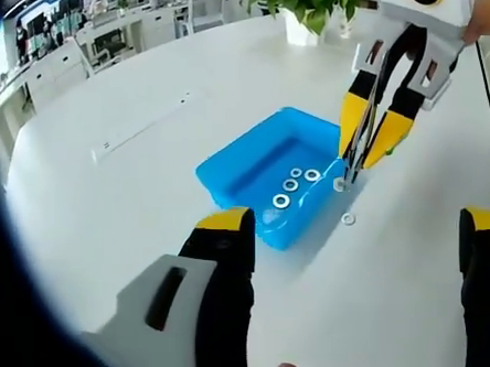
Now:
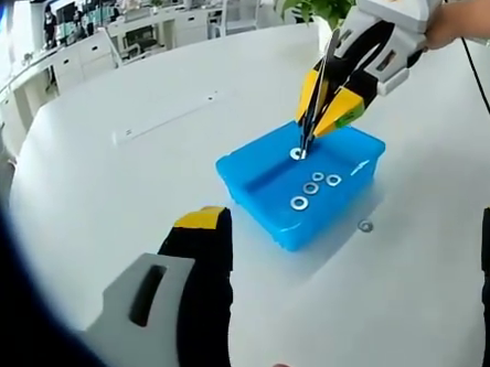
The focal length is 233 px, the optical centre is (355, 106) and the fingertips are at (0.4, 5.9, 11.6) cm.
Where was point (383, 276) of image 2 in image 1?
[371, 267]
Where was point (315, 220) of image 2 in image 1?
[299, 218]
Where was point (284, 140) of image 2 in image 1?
[260, 139]
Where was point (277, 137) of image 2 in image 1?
[253, 136]
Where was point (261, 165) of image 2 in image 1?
[240, 167]
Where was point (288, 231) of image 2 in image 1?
[275, 231]
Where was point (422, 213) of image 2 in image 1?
[403, 203]
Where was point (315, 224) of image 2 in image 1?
[299, 221]
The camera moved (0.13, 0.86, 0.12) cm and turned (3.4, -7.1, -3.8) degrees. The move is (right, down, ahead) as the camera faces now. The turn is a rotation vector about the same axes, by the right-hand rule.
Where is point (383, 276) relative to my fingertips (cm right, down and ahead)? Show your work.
Match in image 1: (371, 267)
Lens distortion: too large to triangulate
Depth: about 17.5 cm
Right of the camera: about 2.7 cm
Down from the camera: about 15.9 cm
Offset = (right, down, depth) - fingertips = (2.7, 15.9, 17.5) - (0.4, 5.9, 11.6) = (2.3, 10.0, 5.9) cm
Between the fingers? no
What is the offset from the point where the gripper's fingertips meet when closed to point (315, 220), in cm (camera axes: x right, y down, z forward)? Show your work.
Match in image 1: (299, 218)
Lens distortion: too large to triangulate
Depth: about 19.5 cm
Right of the camera: about -3.7 cm
Down from the camera: about 10.6 cm
Offset = (right, down, depth) - fingertips = (-3.7, 10.6, 19.5) - (0.4, 5.9, 11.6) = (-4.1, 4.7, 7.9) cm
Between the fingers? no
